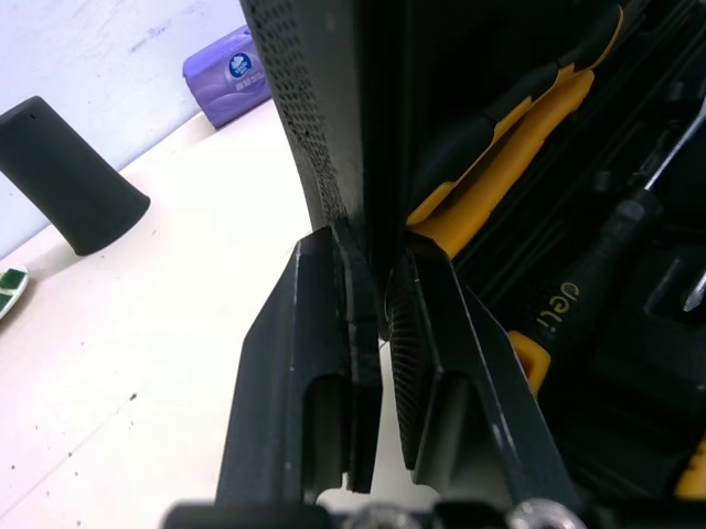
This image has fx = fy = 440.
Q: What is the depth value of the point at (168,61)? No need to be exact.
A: 537 millimetres
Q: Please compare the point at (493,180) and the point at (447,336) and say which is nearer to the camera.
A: the point at (447,336)
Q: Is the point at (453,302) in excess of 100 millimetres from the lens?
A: no
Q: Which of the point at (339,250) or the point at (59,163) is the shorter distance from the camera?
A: the point at (339,250)
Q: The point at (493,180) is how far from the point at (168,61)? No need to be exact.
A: 558 millimetres
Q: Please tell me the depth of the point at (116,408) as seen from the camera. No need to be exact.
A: 229 millimetres
